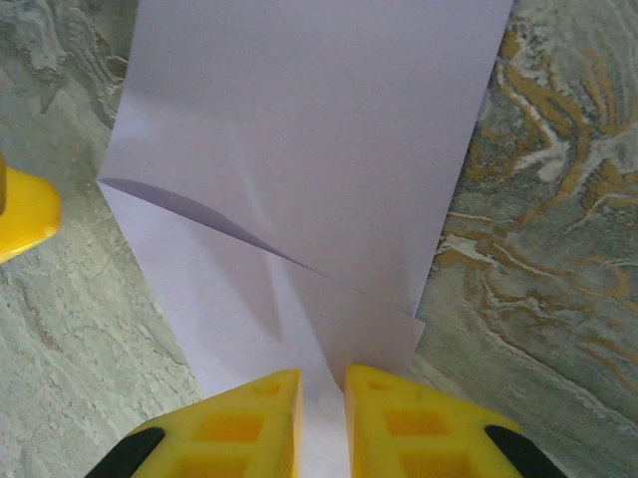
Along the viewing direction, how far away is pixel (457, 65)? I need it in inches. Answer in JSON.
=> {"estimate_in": 3}
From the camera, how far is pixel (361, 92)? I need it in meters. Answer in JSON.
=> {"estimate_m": 0.09}
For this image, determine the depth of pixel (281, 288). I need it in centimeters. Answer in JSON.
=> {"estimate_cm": 10}
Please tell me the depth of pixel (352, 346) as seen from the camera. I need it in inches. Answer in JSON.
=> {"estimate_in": 4}
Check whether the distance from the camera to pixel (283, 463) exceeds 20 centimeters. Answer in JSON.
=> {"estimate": false}
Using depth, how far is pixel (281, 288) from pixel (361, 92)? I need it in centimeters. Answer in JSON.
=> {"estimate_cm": 5}
